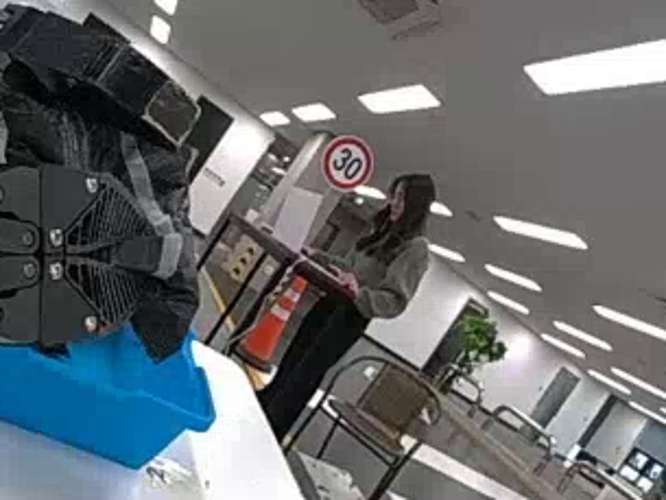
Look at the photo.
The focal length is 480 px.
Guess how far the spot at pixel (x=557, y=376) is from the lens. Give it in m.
Approx. 6.253 metres.
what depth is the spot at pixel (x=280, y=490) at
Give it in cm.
Approx. 52.5 centimetres.
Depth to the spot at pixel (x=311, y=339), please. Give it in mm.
Approx. 2003 millimetres.
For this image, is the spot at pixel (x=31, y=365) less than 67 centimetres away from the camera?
Yes.
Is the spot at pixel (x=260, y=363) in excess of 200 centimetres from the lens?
Yes.
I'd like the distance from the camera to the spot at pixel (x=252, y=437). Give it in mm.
Approx. 601 millimetres.
